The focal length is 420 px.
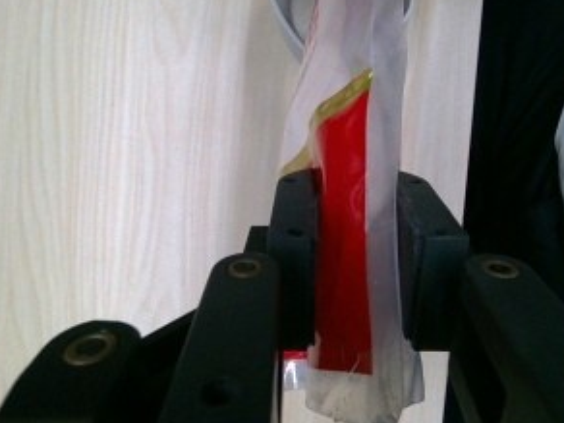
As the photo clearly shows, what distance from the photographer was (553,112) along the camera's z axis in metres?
0.374

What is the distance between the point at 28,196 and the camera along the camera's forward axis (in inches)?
14.80

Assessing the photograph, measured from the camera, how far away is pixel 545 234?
0.350 metres

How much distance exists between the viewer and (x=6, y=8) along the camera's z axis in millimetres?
374

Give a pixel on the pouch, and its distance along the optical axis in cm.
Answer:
[348, 215], 9.7 cm

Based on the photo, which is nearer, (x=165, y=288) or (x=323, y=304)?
(x=323, y=304)

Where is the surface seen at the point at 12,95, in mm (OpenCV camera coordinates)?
(-227, -98, 376)

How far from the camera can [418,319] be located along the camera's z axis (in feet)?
0.284

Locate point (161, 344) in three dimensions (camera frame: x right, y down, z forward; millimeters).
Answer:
(-20, 22, 73)

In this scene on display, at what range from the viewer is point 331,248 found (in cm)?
9.9

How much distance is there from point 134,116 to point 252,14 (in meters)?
0.130

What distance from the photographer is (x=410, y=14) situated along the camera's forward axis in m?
0.327

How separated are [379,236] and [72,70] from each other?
359 millimetres

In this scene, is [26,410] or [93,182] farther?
[93,182]

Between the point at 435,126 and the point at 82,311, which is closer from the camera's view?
the point at 435,126

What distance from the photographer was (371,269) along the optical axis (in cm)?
9.4

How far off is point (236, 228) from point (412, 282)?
275 millimetres

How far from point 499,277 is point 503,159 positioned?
0.379 metres
